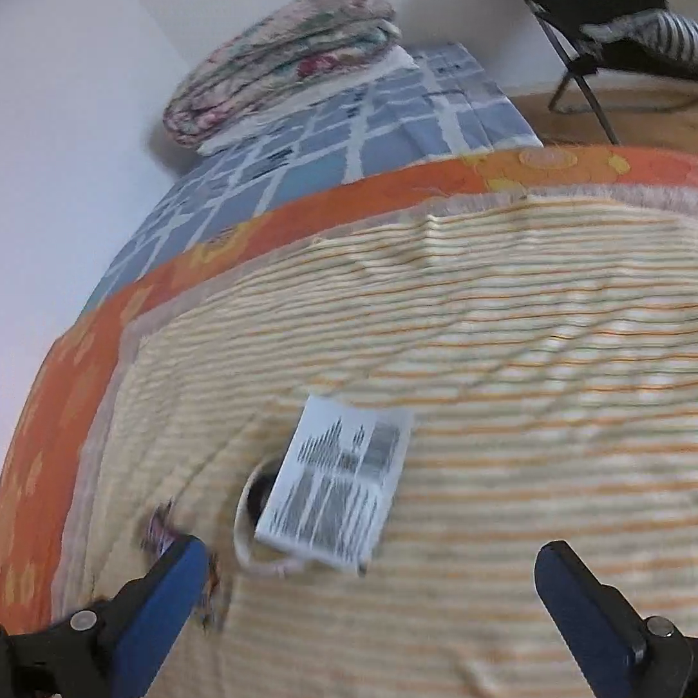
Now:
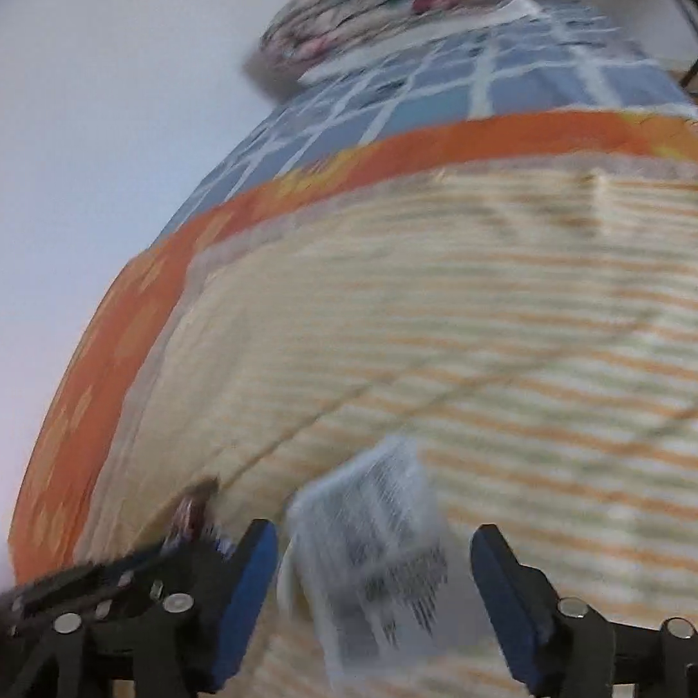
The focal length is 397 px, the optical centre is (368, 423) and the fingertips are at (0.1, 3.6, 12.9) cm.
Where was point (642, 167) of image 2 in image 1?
[469, 203]
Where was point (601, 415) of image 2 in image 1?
[432, 383]
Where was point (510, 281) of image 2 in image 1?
[368, 310]
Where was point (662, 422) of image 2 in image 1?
[475, 379]
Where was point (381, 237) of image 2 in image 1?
[275, 293]
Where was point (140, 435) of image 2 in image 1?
[101, 475]
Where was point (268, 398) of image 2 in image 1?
[203, 423]
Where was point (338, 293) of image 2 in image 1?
[247, 339]
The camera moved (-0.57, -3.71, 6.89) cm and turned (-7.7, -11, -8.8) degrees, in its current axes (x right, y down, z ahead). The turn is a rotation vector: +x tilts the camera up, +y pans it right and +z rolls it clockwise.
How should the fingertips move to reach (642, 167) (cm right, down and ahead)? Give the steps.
Same point in image 1: (469, 203)
Lens distortion: too large to triangulate
Depth ~ 15.0 cm
Right of the camera ~ 15.8 cm
Down from the camera ~ -14.7 cm
Offset = (right, down, depth) - fingertips = (15.8, -14.7, 15.0) - (0.1, 3.6, 12.9) = (15.7, -18.3, 2.1) cm
Is that point where the fingertips would close? no
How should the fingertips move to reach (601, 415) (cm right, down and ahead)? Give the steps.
Same point in image 1: (432, 383)
Lens distortion: too large to triangulate
Depth ~ 12.5 cm
Right of the camera ~ 8.4 cm
Down from the camera ~ -0.3 cm
Offset = (right, down, depth) - fingertips = (8.4, -0.3, 12.5) - (0.1, 3.6, 12.9) = (8.3, -3.9, -0.4) cm
Is that point where the fingertips would close? no
